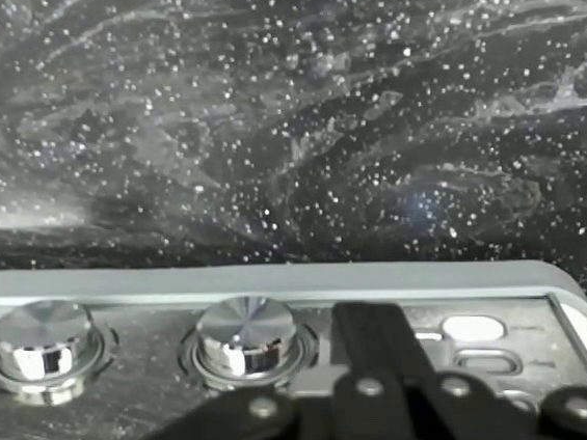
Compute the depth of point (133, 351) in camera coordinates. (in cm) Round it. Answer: about 21 cm
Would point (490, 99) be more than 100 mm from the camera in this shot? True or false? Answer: true
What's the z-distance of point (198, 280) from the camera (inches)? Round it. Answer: about 9 in
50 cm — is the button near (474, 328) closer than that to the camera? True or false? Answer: true
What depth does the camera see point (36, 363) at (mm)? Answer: about 195 mm
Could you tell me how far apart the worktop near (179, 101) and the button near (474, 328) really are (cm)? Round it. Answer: about 11 cm
